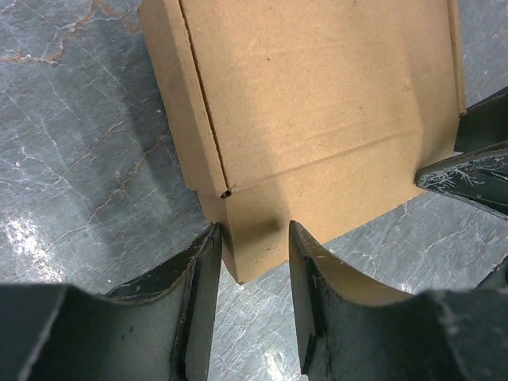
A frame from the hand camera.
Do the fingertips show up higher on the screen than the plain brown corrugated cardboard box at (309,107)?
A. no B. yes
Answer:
A
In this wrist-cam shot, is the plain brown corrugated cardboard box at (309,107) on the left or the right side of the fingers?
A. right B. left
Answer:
A
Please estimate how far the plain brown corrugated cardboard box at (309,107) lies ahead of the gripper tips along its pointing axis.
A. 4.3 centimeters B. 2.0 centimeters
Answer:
A
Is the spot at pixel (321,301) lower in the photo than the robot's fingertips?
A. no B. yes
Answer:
B
